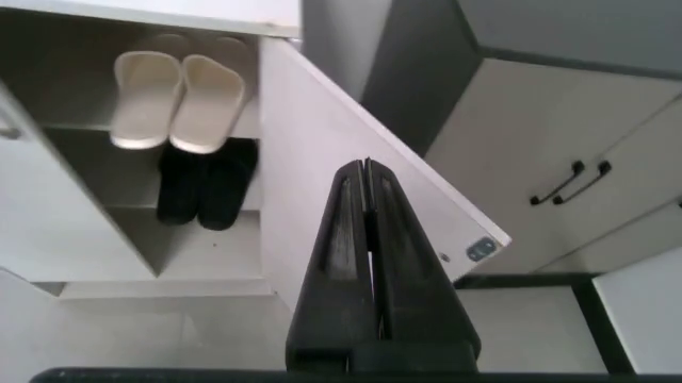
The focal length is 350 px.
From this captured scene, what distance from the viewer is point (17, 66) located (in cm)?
51.1

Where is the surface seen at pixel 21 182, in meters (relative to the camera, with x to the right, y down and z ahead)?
(-0.452, -0.010, 0.497)

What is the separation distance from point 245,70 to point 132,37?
7.21 inches

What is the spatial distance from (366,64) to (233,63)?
0.303 meters

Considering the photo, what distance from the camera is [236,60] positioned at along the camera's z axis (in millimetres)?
573

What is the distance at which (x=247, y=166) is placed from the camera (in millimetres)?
707

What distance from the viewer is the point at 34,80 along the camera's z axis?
51.1cm

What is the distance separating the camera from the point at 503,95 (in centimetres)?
42.0

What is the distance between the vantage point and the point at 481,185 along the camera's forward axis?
58.7 cm

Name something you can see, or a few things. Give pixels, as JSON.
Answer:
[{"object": "open door", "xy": [309, 127]}]

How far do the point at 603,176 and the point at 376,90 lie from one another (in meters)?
0.427

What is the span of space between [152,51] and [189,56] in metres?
0.052

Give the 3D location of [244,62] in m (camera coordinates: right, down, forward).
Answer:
(-0.155, -0.210, 0.576)

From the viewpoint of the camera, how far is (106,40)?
0.552 m

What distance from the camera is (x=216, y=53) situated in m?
0.570
